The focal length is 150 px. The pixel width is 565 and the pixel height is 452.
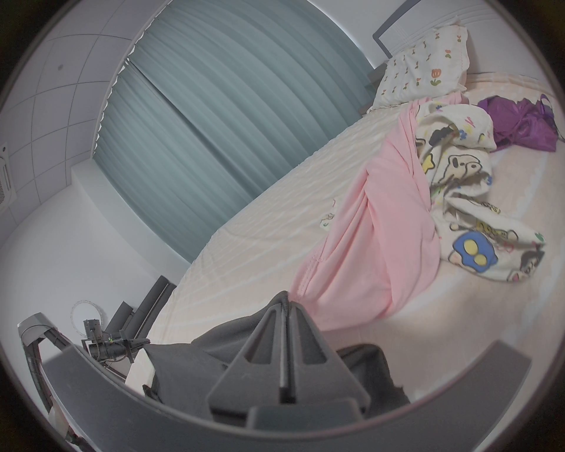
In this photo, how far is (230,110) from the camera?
109.8 cm

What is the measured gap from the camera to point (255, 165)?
135.9 cm

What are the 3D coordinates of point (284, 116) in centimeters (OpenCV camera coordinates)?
(2.2, -91.3, 111.5)

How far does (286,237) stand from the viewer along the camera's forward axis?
0.353 metres

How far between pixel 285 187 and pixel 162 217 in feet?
6.481

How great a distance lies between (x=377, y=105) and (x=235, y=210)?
5.072ft

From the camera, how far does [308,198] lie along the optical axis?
1.445ft

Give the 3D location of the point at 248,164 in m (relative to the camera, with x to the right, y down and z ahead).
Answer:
(-0.316, -0.577, 1.361)

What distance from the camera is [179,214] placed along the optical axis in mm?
1756

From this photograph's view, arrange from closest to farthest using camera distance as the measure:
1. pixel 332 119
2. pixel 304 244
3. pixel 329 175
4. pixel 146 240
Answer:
pixel 304 244 → pixel 329 175 → pixel 332 119 → pixel 146 240

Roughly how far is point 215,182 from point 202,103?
30.91 inches

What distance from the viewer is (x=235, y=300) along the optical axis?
30.2cm

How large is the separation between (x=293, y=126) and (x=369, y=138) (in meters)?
0.911

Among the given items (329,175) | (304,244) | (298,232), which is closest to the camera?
(304,244)

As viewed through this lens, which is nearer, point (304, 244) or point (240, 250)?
point (304, 244)

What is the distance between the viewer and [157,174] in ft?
4.745

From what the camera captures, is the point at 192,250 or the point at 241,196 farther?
the point at 192,250

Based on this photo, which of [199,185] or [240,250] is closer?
[240,250]

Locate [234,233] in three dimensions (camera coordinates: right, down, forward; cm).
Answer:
(-24.0, 4.0, 76.0)

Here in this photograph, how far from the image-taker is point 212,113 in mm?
1107

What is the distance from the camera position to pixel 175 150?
4.289 ft

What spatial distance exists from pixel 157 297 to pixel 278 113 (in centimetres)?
259.5

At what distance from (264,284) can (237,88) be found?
58.78 inches
